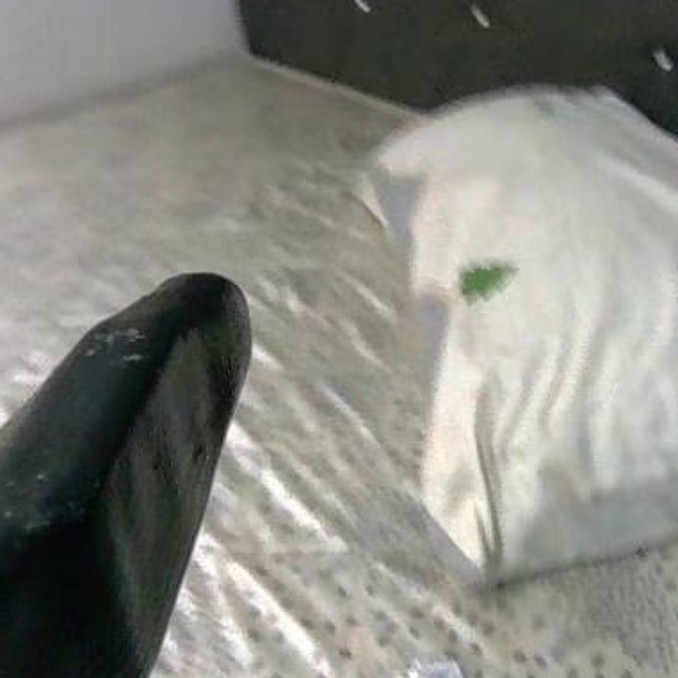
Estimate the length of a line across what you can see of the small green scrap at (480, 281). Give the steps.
Actual span: about 4.4 cm
Edge pixels: (461, 291), (512, 265)
Apparent span = sqrt((512 - 461)^2 + (291 - 265)^2) = 57 px
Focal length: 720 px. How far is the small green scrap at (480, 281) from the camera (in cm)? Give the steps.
Distance = focal length * actual span / apparent span = 720 * 4.4 / 57 = 55.6 cm
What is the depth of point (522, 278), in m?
0.54
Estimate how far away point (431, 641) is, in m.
0.46
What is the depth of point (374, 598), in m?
0.49
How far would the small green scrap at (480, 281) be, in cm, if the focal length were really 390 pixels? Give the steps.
Distance = focal length * actual span / apparent span = 390 * 4.4 / 57 = 30.1 cm
